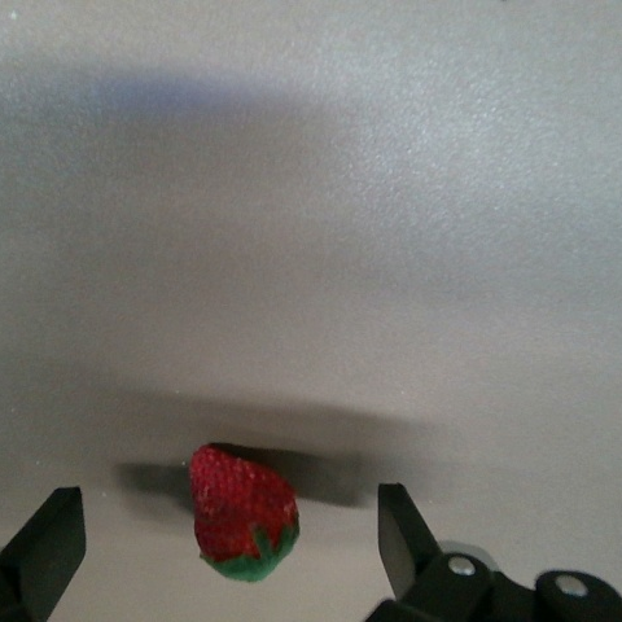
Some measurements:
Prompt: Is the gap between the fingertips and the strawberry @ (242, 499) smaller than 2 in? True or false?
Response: True.

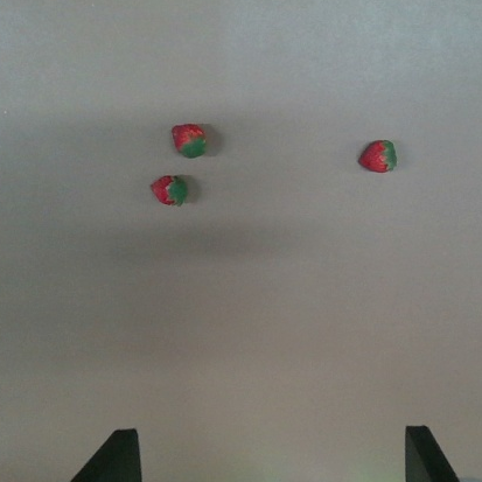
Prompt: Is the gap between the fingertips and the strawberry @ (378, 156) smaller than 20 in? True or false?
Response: True.

